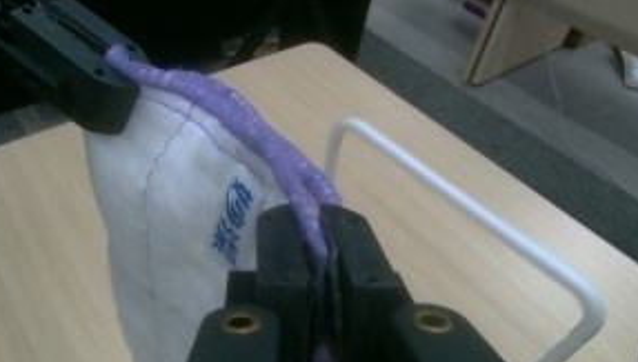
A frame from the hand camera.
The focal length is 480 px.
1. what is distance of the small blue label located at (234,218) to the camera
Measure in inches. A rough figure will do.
Close to 4in.
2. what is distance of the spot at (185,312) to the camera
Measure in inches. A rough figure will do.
Close to 5in.
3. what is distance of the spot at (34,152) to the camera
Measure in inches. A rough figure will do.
Close to 19in.
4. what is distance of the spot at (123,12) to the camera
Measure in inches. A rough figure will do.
Close to 46in.
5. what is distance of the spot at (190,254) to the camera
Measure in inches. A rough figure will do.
Close to 5in.
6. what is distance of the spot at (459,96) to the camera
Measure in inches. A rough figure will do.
Close to 70in.
